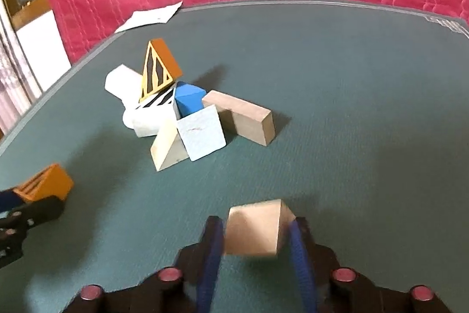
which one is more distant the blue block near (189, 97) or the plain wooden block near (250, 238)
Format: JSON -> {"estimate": "blue block"}
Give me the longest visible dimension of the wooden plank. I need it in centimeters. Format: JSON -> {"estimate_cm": 6.5}
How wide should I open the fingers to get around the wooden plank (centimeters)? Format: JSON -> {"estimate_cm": 2.3}
